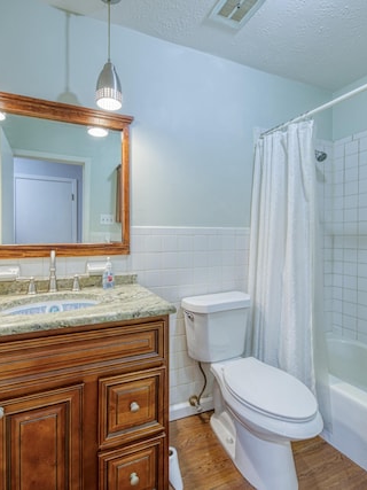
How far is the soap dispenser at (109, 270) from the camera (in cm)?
146.3
